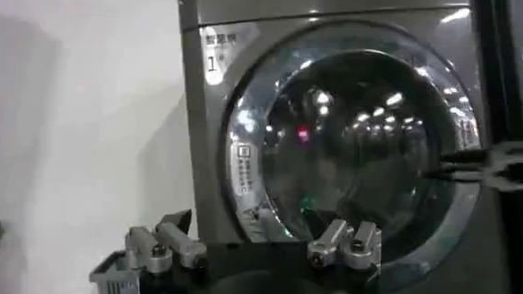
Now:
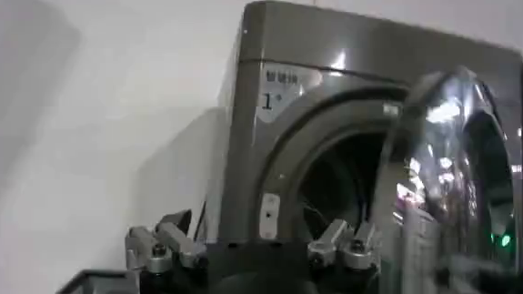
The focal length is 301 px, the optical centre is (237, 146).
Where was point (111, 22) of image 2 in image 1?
[82, 22]
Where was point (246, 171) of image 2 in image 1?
[205, 132]
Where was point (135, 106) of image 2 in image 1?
[123, 97]
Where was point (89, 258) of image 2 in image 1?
[117, 241]
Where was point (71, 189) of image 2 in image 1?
[86, 186]
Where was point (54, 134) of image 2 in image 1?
[58, 140]
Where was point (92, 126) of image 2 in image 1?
[90, 125]
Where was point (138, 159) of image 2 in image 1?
[138, 146]
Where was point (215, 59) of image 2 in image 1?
hidden
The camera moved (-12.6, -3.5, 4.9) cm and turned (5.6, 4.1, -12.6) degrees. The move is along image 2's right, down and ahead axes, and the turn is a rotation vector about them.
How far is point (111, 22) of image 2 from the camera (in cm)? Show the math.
Match in image 1: (82, 22)
Lens distortion: small
Corrected for the turn = (82, 22) rotated by (-5.6, -4.1, 12.6) degrees = (89, 19)
Disparity in x = 89 − 111 = -22 px
Pixels from centre = 89 − 237 = -148 px
Depth = (focal length × move right − pixels from centre × move ahead) / disparity = (301 × (-12.6) − (-148) × 4.9) / (-22) = (-3792.6 − (-725.2)) / (-22) = -3067.4 / (-22) = 139.4 cm
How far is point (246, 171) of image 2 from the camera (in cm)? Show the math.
Match in image 1: (205, 132)
Lens distortion: small
Corrected for the turn = (205, 132) rotated by (-5.6, -4.1, 12.6) degrees = (184, 152)
Disparity in x = 184 − 246 = -62 px
Pixels from centre = 184 − 237 = -53 px
Depth = (focal length × move right − pixels from centre × move ahead) / disparity = (301 × (-12.6) − (-53) × 4.9) / (-62) = (-3792.6 − (-259.7)) / (-62) = -3532.9 / (-62) = 57.0 cm
